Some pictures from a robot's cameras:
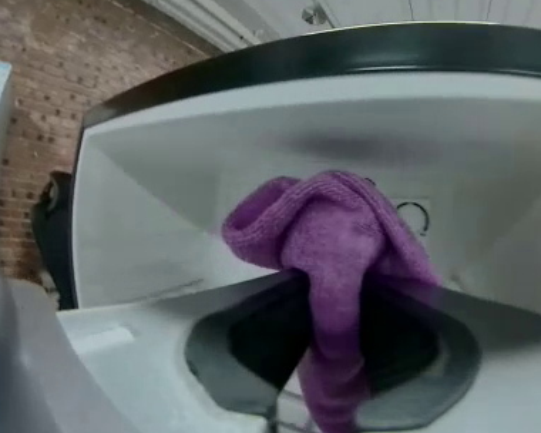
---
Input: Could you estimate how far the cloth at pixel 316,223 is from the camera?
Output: Maybe 91mm.
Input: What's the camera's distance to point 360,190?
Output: Roughly 84mm from the viewpoint.
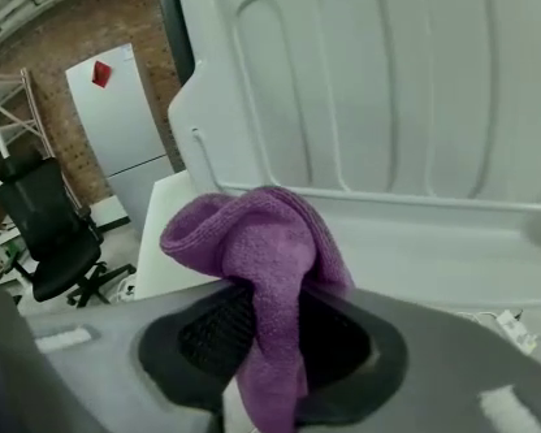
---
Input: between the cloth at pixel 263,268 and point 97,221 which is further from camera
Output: Point 97,221, by depth.
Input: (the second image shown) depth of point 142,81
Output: The camera is 927mm from point 142,81.
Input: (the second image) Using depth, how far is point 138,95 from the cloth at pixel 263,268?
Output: Around 1397mm.
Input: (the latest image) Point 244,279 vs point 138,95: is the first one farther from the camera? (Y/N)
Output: N
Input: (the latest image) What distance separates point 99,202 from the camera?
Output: Close to 1683mm.
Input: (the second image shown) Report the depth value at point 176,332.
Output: Close to 60mm.
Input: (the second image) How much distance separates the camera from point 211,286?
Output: Approximately 94mm.
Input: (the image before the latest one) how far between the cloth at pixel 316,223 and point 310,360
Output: I get 77mm.
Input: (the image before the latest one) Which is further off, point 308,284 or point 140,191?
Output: Point 140,191 is further away.
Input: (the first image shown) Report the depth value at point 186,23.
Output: Estimated at 1316mm.
